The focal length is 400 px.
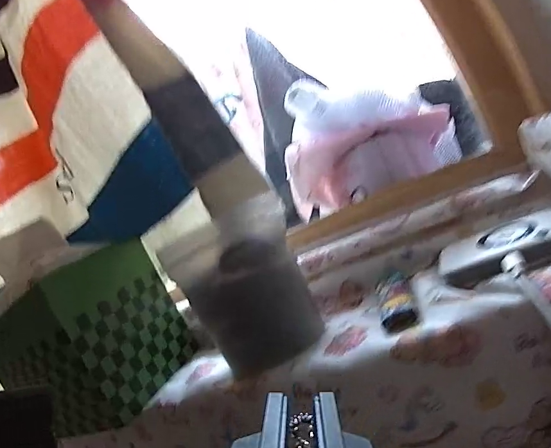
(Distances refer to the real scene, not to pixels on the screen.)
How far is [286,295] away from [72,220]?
326mm

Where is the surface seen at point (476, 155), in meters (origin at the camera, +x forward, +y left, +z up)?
(0.315, -0.175, 0.067)

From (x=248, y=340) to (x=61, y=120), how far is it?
246mm

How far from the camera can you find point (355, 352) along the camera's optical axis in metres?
0.21

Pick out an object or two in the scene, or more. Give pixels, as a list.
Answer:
- beaded silver chain [300,435]

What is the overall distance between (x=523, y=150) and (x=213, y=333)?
0.29 m

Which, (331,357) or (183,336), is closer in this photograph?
(331,357)

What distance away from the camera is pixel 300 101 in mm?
412

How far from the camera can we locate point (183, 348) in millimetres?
358

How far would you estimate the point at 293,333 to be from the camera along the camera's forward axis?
25.1cm

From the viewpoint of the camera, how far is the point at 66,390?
0.893 ft

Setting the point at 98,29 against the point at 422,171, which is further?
the point at 422,171

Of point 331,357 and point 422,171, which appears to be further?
point 422,171

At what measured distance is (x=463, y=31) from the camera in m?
0.29

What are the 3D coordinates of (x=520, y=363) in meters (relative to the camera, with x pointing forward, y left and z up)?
(0.169, -0.130, -0.068)

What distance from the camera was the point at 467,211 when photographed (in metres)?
0.28

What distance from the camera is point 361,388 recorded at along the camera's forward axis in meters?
0.20

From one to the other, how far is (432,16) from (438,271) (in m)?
0.23
